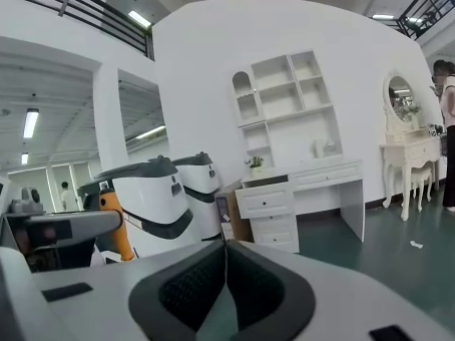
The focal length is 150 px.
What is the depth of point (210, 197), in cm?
146.2
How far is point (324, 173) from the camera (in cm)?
105.4
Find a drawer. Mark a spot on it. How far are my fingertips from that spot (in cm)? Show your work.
Where the fingertips would meet: pixel (219, 240), depth ≈ 10.7 cm
Drawer: pixel (271, 200), depth ≈ 97.2 cm
Forward = object depth − fingertip depth = 97.2 − 10.7 = 86.5 cm
Right of the fingertips ≈ 28.8 cm
Down from the fingertips ≈ 15.3 cm
Distance = √(forward² + right² + down²) = √(86.5² + 28.8² + 15.3²) = 92.4 cm
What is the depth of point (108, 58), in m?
1.345
